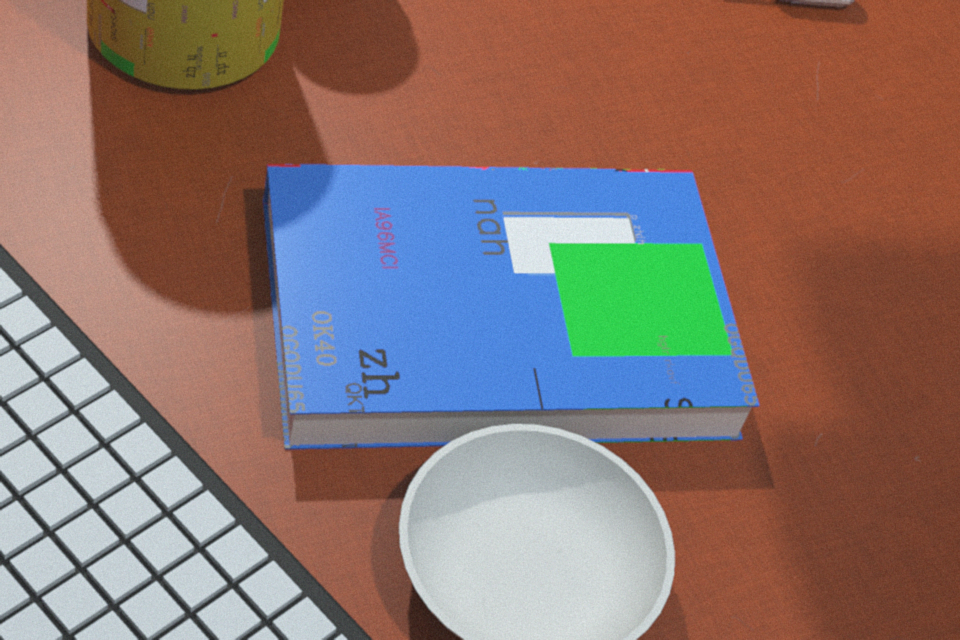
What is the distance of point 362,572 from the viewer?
66.3 cm

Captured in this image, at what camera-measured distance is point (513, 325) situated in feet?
2.354

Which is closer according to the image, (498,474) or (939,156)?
(498,474)

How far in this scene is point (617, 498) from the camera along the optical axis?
2.253 feet

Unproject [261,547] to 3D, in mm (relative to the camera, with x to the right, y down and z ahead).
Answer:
(-80, 83, 646)

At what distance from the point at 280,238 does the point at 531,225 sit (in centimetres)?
10.8

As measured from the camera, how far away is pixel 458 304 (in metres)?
0.719

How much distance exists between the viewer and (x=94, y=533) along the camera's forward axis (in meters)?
0.634

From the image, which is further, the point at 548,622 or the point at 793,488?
the point at 793,488

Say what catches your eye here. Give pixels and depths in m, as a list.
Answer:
- book [498,305]: 0.723 m

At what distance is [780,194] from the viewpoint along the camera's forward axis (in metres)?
0.827

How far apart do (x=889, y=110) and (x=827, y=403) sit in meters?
0.195

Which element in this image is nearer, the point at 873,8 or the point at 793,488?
the point at 793,488

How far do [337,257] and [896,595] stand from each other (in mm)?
262

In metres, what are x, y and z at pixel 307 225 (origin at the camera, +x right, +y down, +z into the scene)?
(-0.072, -0.039, 0.732)

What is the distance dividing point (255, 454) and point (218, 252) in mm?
103

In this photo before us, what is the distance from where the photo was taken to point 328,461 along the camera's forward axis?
691mm

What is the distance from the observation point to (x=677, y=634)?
2.197 feet
